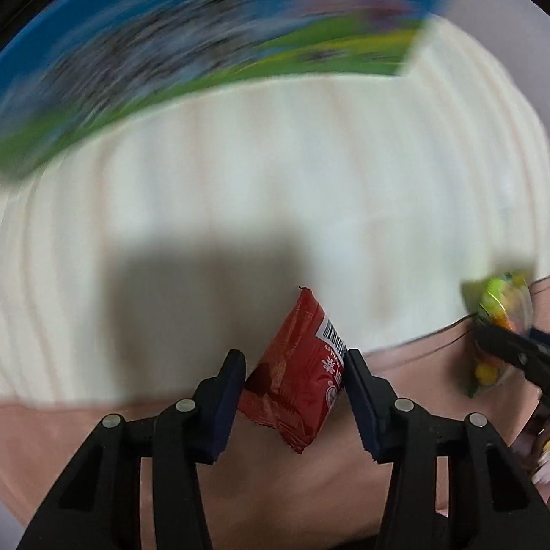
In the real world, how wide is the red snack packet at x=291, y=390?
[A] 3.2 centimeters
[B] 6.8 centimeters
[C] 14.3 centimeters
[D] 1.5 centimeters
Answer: [A] 3.2 centimeters
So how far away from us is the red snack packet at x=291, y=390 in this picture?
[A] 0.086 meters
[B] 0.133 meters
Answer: [A] 0.086 meters
